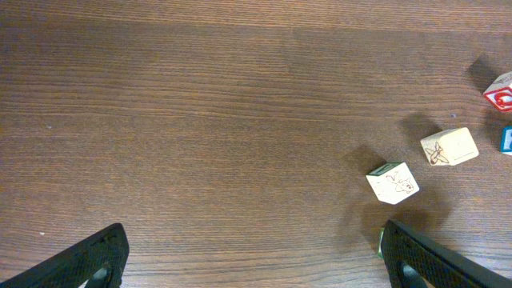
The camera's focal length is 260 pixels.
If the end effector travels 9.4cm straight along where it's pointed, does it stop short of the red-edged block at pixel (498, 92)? Yes
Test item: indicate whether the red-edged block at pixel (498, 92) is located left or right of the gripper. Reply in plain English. The lateral correction needed for the red-edged block at pixel (498, 92) is to the right.
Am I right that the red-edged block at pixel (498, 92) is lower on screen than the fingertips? No.
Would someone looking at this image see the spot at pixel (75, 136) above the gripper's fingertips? Yes.
